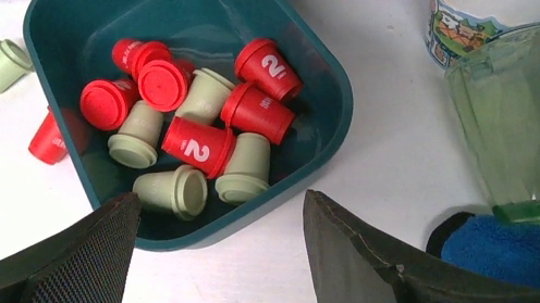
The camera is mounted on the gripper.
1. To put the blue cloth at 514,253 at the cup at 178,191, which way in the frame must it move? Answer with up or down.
up
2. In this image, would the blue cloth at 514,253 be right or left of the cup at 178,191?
right
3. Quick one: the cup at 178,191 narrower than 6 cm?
yes
